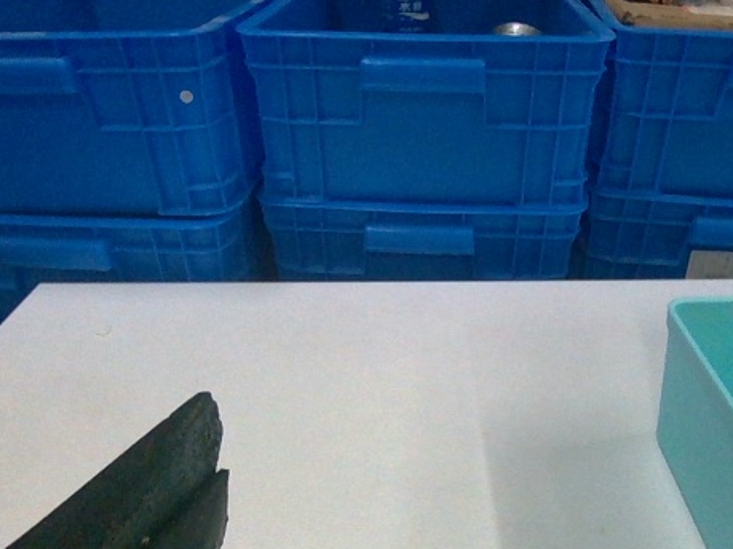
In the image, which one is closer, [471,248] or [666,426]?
[666,426]

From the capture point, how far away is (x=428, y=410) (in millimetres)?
449

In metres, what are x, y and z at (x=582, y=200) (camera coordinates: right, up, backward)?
(0.203, 0.070, -0.592)

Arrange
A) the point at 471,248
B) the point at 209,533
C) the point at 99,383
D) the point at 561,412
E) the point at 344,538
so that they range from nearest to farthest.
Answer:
the point at 209,533 < the point at 344,538 < the point at 561,412 < the point at 99,383 < the point at 471,248

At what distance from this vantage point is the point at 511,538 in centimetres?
35.7

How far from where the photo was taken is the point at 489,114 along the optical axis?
0.547m

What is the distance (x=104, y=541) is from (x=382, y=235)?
0.542 metres

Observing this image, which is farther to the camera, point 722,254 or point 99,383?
point 722,254

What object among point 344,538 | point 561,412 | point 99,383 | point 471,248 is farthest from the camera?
point 471,248

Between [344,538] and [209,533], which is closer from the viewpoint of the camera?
[209,533]

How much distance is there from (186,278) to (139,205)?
7.8 centimetres

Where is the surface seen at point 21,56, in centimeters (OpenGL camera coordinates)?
(-26.6, 17.0, -52.6)

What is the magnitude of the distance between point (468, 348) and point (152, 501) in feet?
1.431

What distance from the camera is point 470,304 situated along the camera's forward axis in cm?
55.3

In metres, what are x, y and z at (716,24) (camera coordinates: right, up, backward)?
(0.354, 0.255, -0.616)

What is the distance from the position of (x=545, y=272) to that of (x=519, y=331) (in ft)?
0.435

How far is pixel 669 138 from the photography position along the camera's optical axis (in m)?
0.579

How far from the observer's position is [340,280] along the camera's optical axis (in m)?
0.661

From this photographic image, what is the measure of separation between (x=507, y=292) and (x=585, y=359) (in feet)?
0.342

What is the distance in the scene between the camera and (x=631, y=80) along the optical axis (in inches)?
21.98

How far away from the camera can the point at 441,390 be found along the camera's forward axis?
1.529 ft

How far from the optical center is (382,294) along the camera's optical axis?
0.571 m

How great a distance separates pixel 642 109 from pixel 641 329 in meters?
0.208
